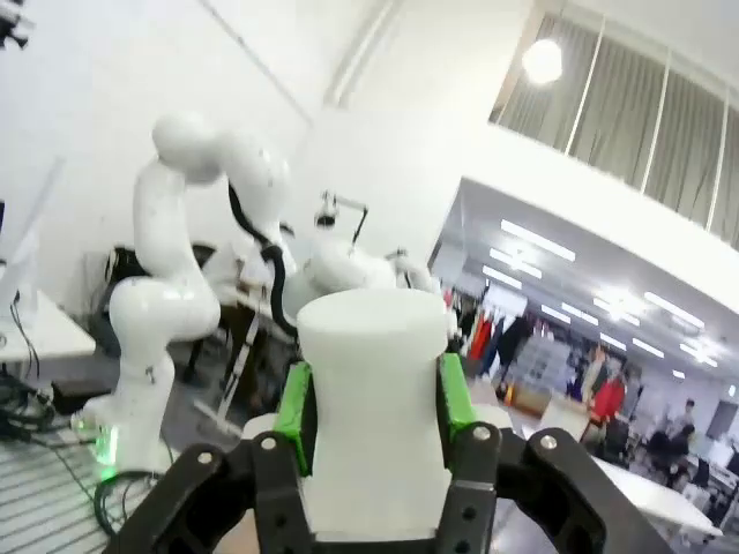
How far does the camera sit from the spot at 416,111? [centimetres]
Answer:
392.2 centimetres
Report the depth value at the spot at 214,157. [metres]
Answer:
0.725 metres
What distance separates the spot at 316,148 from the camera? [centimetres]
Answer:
414.7 centimetres
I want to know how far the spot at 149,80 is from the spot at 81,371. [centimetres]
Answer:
200.7 centimetres
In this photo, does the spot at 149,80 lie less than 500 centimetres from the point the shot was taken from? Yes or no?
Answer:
yes
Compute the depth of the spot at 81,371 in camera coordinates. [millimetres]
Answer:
2217 millimetres
